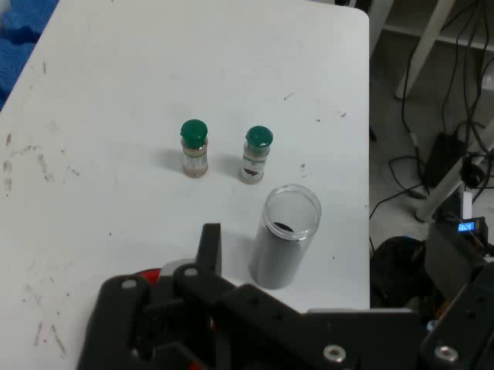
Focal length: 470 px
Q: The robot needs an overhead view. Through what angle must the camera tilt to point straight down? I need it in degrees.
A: 31 deg.
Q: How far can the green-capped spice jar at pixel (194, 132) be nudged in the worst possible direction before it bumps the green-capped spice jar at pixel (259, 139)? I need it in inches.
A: 1.9 inches.
